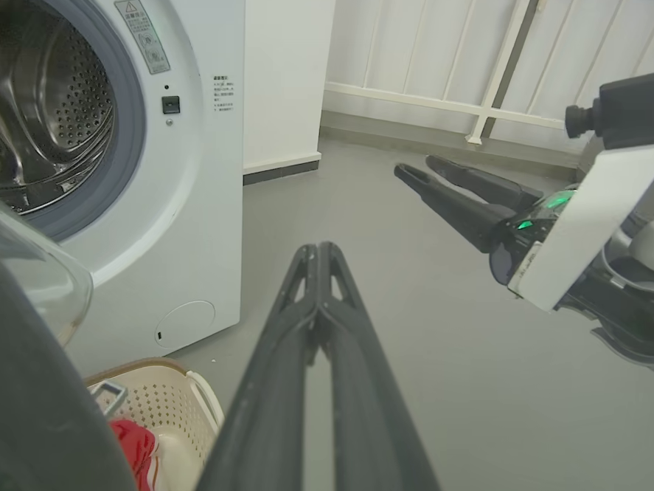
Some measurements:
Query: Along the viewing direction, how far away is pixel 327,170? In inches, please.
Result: 60.3in
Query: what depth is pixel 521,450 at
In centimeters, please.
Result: 66.5cm
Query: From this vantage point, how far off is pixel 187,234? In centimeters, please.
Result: 56.7cm
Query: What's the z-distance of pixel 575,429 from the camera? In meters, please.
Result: 0.708m
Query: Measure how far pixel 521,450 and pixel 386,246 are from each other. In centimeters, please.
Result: 62.6cm
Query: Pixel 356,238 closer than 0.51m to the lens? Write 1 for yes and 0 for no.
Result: 0
